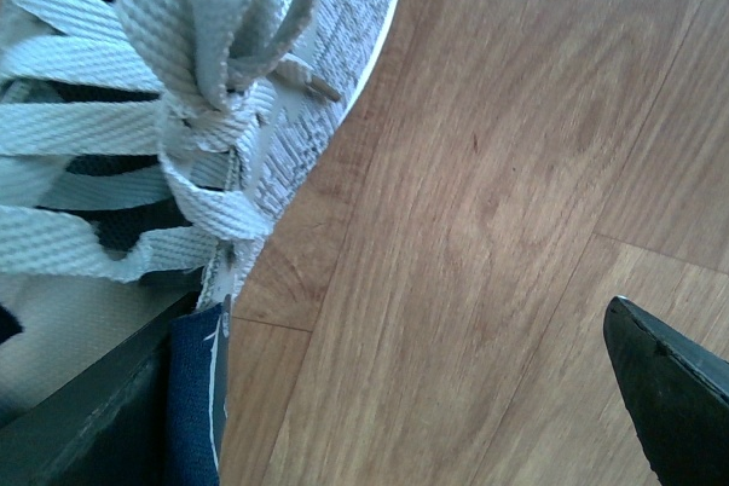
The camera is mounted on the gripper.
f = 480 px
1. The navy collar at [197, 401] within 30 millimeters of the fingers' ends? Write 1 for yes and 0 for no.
0
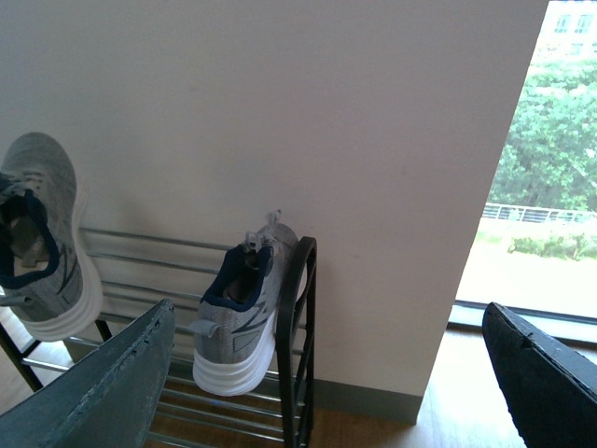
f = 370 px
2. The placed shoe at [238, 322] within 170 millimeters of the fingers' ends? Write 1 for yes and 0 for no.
0
